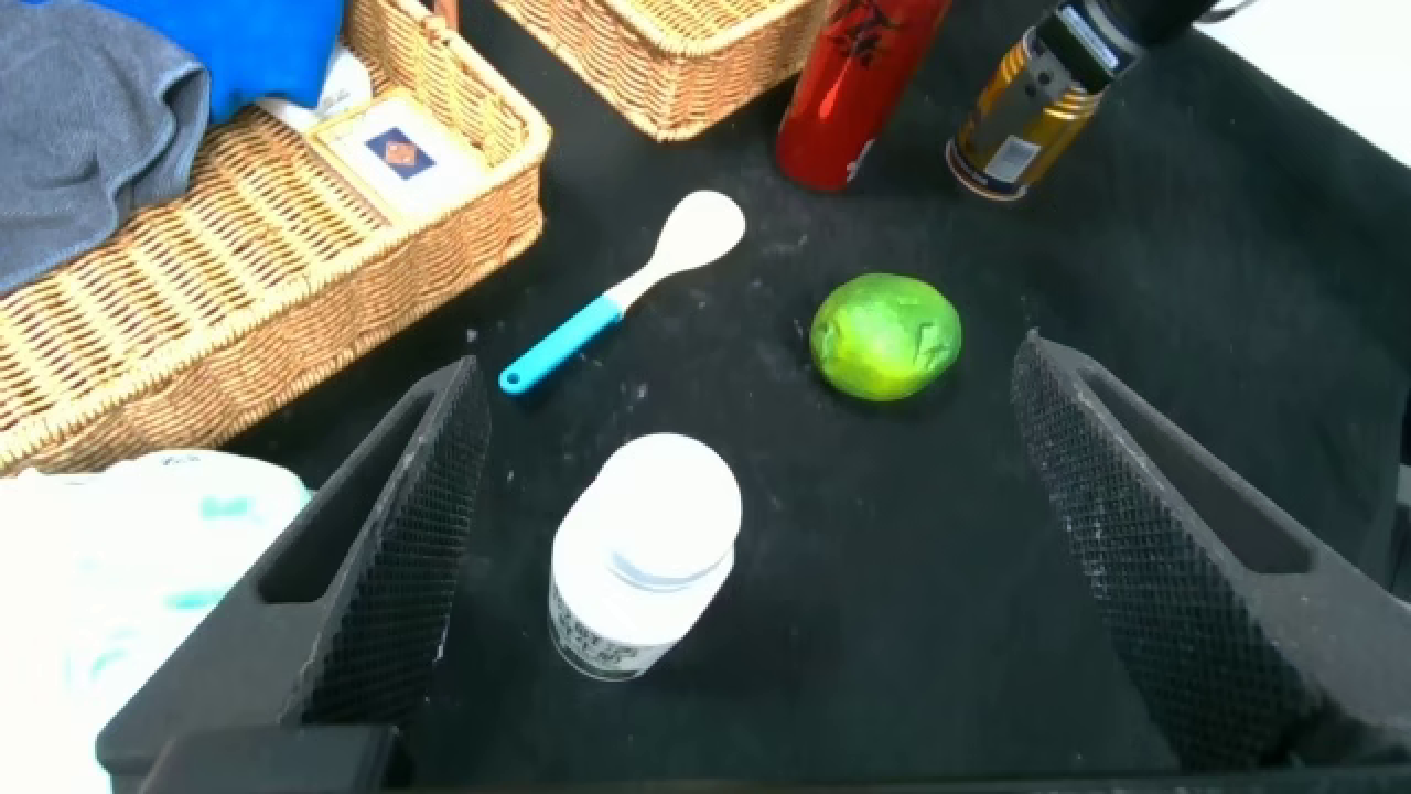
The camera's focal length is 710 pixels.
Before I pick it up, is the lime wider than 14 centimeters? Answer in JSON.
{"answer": false}
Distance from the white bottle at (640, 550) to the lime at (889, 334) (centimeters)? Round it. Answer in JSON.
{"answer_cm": 21}
